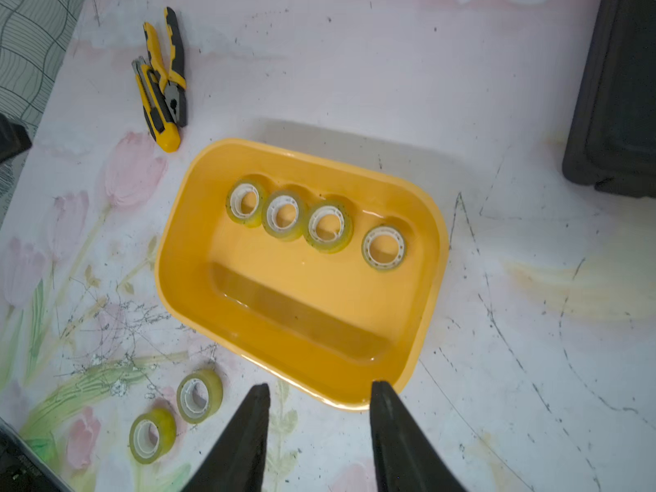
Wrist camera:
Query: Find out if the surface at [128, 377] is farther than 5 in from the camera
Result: Yes
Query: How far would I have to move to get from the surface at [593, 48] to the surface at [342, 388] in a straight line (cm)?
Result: 29.8 cm
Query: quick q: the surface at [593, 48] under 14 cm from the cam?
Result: No
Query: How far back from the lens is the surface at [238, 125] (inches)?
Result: 13.4 in
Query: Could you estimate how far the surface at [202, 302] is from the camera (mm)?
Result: 277 mm
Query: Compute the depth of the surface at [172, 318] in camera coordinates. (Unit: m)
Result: 0.323 m
